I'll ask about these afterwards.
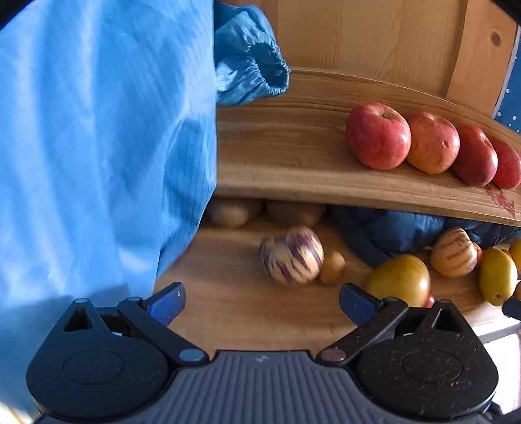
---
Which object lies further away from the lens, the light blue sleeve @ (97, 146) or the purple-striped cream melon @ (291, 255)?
the purple-striped cream melon

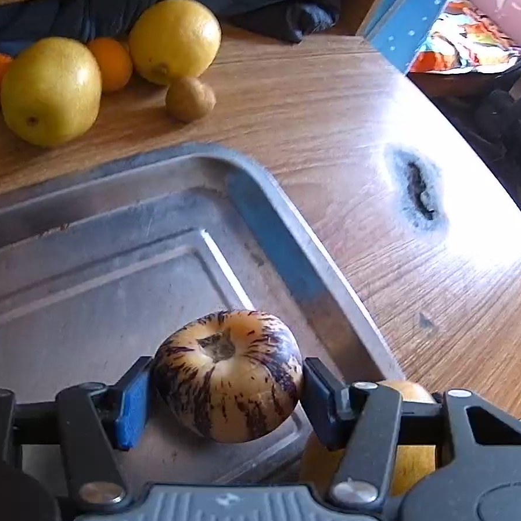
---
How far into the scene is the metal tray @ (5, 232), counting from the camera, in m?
0.175 metres

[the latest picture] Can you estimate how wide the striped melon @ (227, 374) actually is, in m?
0.045 metres

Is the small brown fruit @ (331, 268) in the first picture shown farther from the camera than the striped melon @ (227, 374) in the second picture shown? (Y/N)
Y

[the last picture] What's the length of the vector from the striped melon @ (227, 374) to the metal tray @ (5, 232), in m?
0.122 metres

